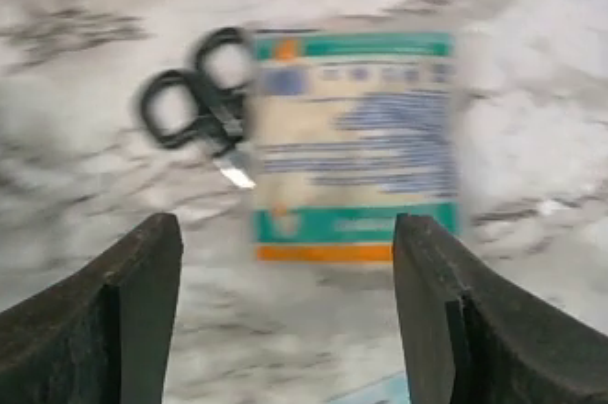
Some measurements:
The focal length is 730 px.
Question: Relative to the TCP, is the flat green-edged packet @ <353, 138> off to the right? Reply YES or NO.
Answer: YES

Question: how far till the fingertips are even with the flat green-edged packet @ <353, 138>
Answer: Approx. 9.4 cm

